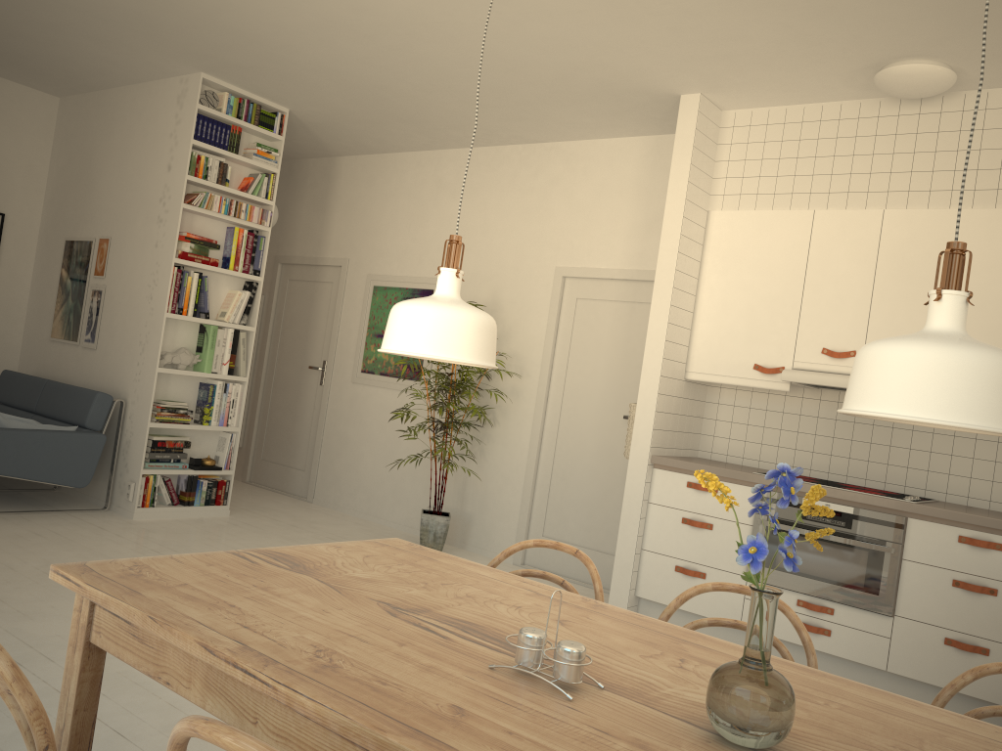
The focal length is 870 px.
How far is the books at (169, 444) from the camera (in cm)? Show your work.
Endpoints: (147, 445), (191, 445)
Physical span ≈ 28.6 cm
Apparent span = 191 - 147 = 44 px
Depth = focal length * physical span / apparent span = 870 * 28.6 / 44 = 565.5 cm
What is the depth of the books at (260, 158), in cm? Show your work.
Endpoints: (243, 151), (277, 163)
Physical span ≈ 24.9 cm
Apparent span = sqrt((277 - 243)^2 + (163 - 151)^2) = 36 px
Depth = focal length * physical span / apparent span = 870 * 24.9 / 36 = 601.8 cm
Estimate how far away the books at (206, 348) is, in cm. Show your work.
Endpoints: (209, 324), (202, 372)
Physical span ≈ 33.1 cm
Apparent span = sqrt((209 - 202)^2 + (372 - 324)^2) = 49 px
Depth = focal length * physical span / apparent span = 870 * 33.1 / 49 = 587.7 cm
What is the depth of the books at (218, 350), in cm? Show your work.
Endpoints: (222, 327), (216, 373)
Physical span ≈ 31.5 cm
Apparent span = sqrt((222 - 216)^2 + (373 - 327)^2) = 46 px
Depth = focal length * physical span / apparent span = 870 * 31.5 / 46 = 595.8 cm
